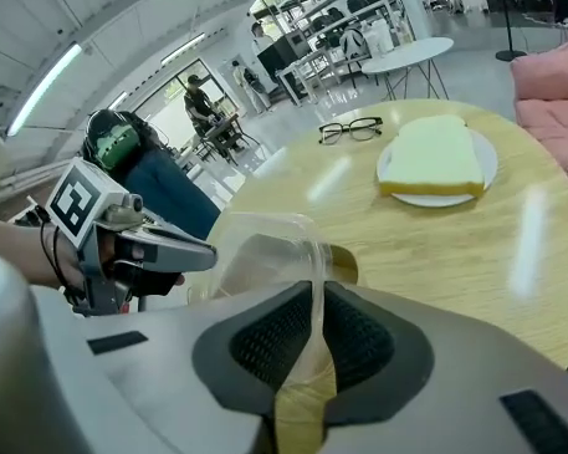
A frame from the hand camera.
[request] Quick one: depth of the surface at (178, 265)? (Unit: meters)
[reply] 0.19 metres.
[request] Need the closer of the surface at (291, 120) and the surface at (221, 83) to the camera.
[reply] The surface at (291, 120).
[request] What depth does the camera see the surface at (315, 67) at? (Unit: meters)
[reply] 2.62 metres.
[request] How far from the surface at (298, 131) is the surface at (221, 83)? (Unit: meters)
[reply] 3.61 metres.
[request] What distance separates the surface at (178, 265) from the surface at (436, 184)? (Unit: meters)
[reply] 0.27 metres.
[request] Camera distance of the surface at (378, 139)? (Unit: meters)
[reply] 0.27 metres.
